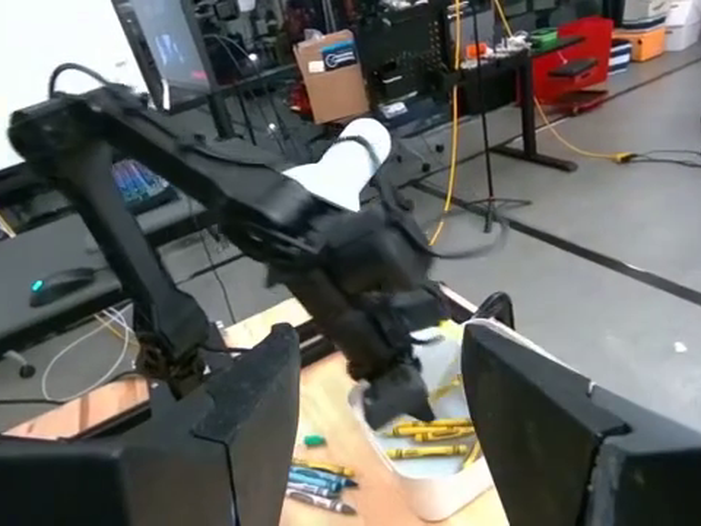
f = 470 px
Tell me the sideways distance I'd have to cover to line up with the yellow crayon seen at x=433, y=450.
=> 84 mm right
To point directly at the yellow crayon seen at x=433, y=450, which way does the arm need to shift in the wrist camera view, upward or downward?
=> Down
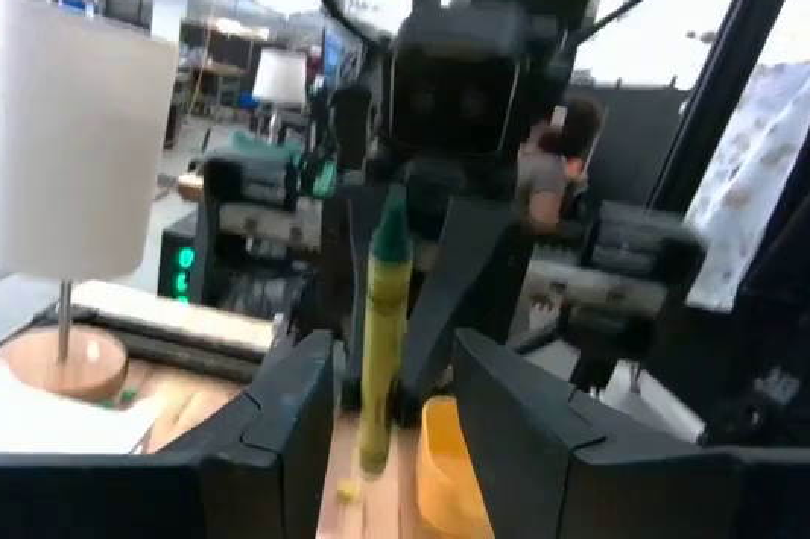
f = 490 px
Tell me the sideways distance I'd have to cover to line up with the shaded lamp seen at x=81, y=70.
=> 245 mm left
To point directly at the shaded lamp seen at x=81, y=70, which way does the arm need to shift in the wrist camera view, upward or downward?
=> Up
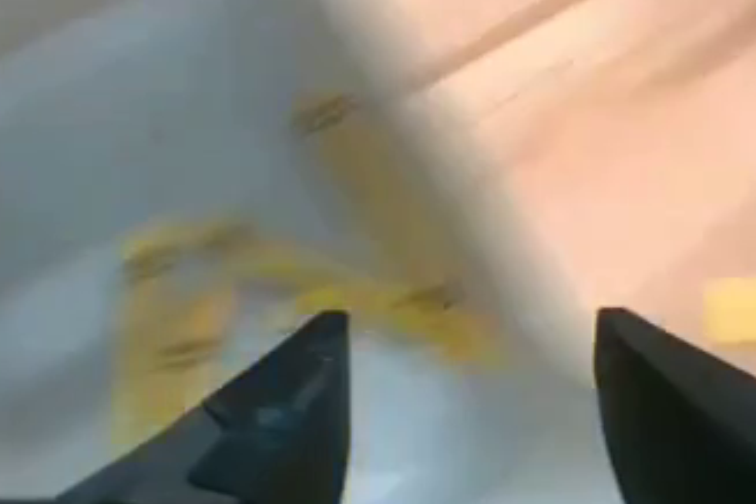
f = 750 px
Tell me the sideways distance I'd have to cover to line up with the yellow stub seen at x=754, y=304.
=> 104 mm right
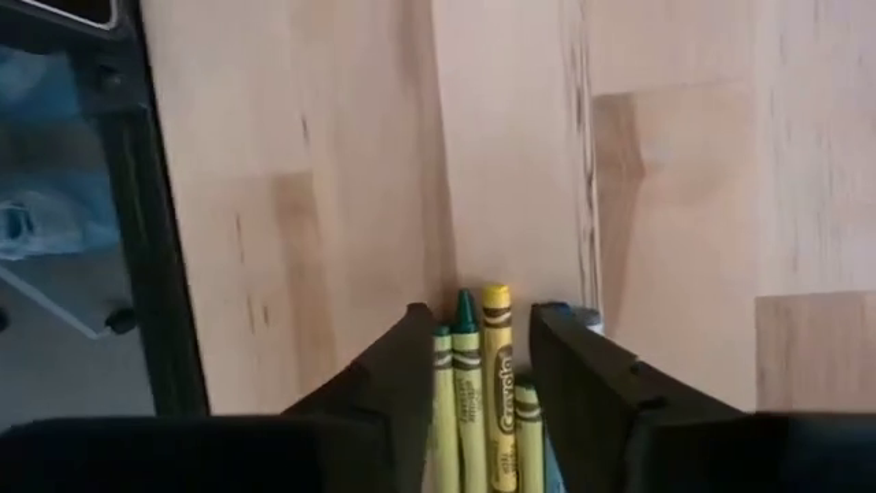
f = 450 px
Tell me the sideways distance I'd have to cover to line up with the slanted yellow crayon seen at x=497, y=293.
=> 4 mm right
